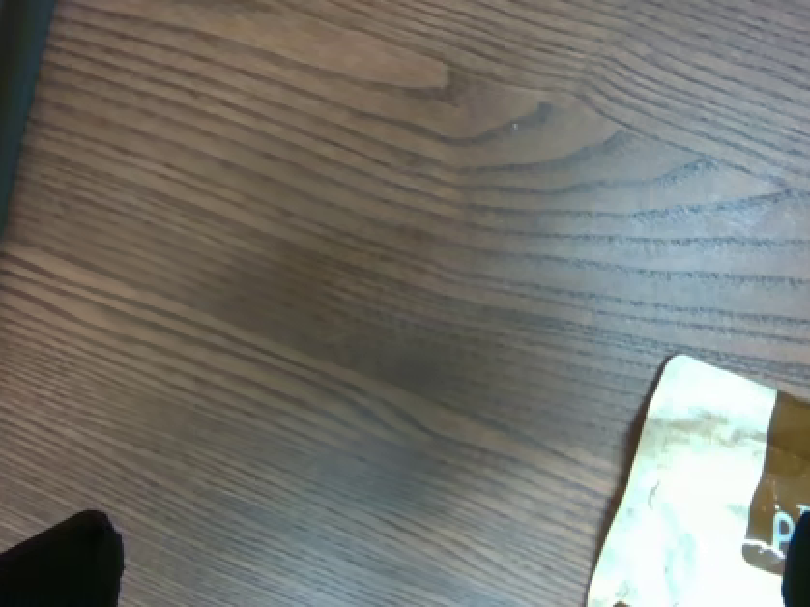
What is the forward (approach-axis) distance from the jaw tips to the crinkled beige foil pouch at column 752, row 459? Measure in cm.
12.7 centimeters
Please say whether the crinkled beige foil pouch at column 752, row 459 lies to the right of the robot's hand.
yes
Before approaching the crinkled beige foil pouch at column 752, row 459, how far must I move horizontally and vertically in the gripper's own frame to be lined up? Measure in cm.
right by 12.1 centimeters, down by 8.3 centimeters
